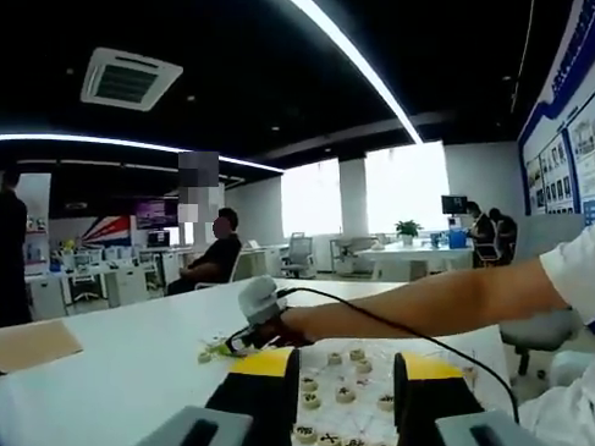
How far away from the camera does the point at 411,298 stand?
34.3cm

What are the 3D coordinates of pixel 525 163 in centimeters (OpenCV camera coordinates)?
(380.4, -111.2, 302.9)

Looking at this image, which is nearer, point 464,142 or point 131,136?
point 131,136

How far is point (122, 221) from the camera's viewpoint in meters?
4.766

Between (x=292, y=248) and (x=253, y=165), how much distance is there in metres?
2.126

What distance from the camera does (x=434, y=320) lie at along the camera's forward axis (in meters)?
0.312

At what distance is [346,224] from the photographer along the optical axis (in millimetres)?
5293

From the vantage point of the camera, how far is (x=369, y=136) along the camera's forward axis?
4.868 m

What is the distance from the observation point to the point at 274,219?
603.8cm

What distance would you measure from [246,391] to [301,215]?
19.257ft

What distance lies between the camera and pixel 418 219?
4441mm

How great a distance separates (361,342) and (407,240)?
2999 mm

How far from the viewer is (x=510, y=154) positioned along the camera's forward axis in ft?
11.403

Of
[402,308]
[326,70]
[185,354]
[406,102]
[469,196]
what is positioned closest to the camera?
[402,308]

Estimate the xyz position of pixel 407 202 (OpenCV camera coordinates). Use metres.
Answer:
(2.076, -0.411, 4.594)

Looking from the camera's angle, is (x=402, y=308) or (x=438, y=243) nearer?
(x=402, y=308)

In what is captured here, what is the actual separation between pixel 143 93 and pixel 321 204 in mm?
4309
